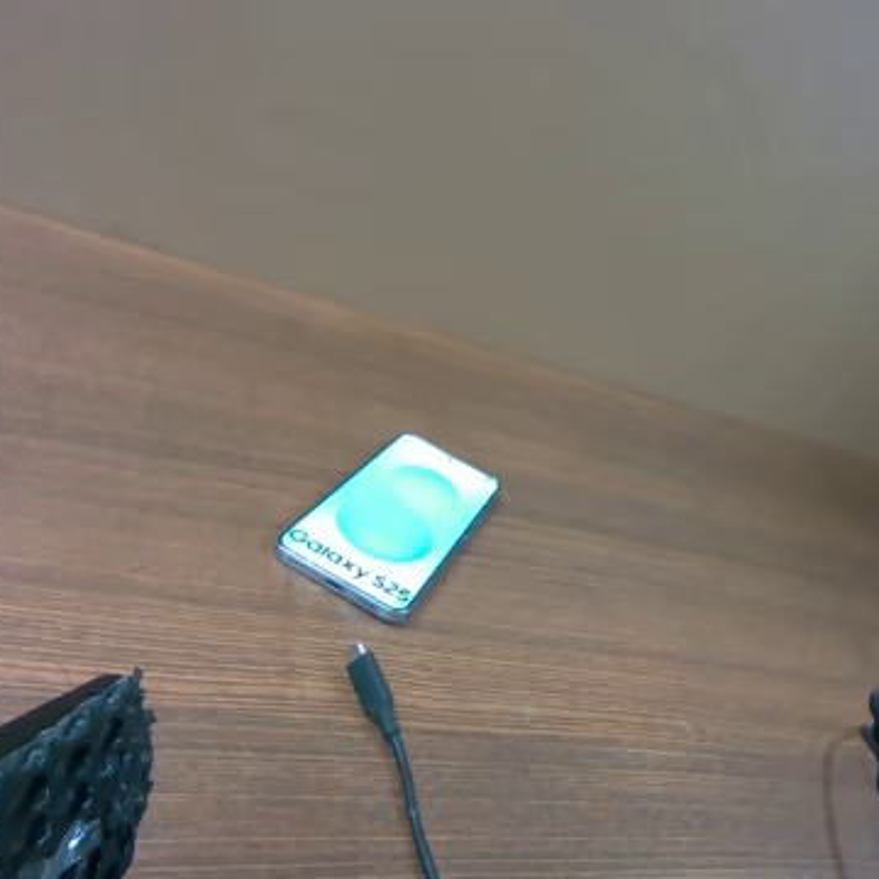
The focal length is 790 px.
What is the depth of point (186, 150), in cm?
52.1
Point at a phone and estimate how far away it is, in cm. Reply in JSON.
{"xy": [374, 540], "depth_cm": 38.5}
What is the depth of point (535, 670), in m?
0.371
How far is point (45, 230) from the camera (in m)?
0.509
